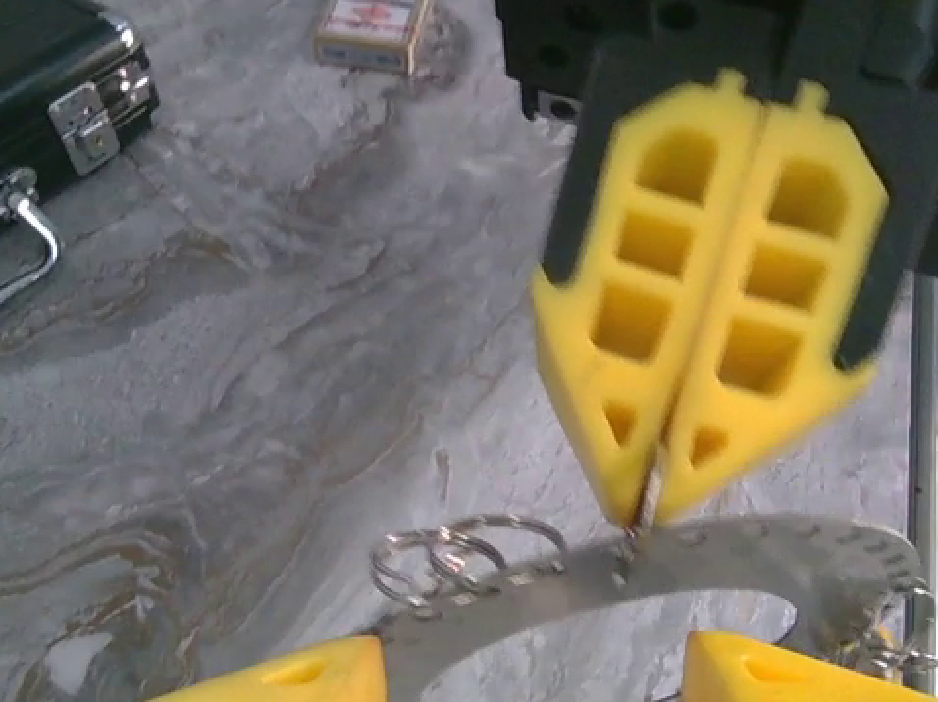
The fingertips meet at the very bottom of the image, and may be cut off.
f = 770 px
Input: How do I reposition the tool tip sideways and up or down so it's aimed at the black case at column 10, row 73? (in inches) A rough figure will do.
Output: The sideways and vertical offset from the gripper's axis to the black case at column 10, row 73 is 9 in to the left and 2 in up.
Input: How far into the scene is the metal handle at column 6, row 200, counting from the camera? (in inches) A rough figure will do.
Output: Relative to the camera, the metal handle at column 6, row 200 sits at a depth of 14 in.
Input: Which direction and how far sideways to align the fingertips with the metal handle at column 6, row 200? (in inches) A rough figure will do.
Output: With respect to the gripper tips, the lateral displacement of the metal handle at column 6, row 200 is 9 in to the left.
